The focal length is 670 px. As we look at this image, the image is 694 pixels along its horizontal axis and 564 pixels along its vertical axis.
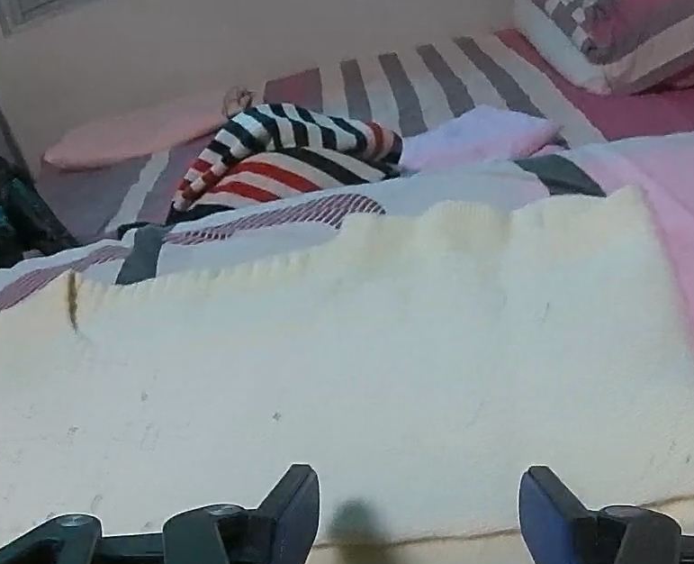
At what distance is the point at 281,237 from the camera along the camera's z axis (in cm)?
34.3

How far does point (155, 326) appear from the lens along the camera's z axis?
0.985 ft

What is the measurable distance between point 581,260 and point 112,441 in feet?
0.655

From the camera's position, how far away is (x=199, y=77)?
1778 millimetres

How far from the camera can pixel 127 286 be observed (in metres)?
0.337

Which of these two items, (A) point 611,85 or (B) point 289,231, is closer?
(B) point 289,231

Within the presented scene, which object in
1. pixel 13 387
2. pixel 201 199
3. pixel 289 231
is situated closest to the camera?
pixel 13 387

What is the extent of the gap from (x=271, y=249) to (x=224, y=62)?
1.576 meters

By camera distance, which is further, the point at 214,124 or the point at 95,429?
the point at 214,124

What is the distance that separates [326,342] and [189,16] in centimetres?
168.4

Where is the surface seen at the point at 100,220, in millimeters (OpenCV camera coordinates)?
(-478, -122, 1236)

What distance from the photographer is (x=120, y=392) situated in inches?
10.42

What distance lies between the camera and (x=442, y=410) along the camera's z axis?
0.215m

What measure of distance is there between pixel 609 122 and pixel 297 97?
0.785 meters

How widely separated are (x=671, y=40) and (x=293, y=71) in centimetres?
103.3

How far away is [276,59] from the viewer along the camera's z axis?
177.1 cm

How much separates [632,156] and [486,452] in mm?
219

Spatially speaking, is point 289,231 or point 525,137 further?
point 525,137

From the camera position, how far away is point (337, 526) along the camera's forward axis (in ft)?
0.609

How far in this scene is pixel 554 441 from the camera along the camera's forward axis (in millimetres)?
193

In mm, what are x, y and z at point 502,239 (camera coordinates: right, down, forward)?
(68, -19, 290)

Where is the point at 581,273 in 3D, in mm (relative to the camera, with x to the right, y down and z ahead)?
(94, -4, 259)

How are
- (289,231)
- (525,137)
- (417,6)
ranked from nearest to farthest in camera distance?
1. (289,231)
2. (525,137)
3. (417,6)
